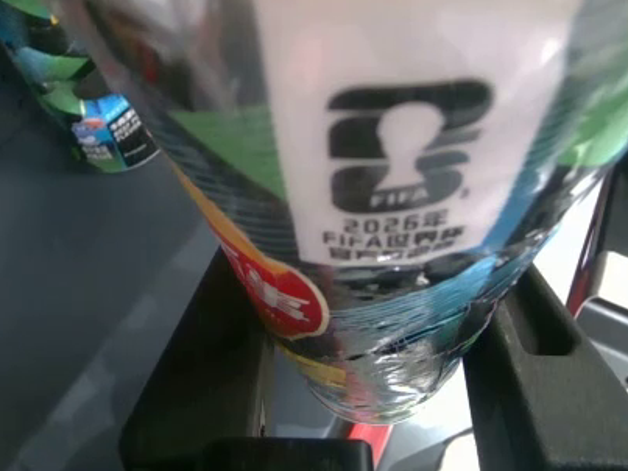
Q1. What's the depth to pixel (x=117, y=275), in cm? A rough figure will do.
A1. Pixel (x=117, y=275) sits about 30 cm away.

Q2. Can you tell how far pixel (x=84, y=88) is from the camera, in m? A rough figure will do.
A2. 0.29 m, roughly.

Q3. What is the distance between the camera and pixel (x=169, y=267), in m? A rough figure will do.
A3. Depth: 0.31 m.

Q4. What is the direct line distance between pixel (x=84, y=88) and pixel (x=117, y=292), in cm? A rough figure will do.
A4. I'd say 12 cm.

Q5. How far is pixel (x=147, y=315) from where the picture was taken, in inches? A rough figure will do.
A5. About 11 in.

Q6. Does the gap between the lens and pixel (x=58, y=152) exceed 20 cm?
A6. Yes

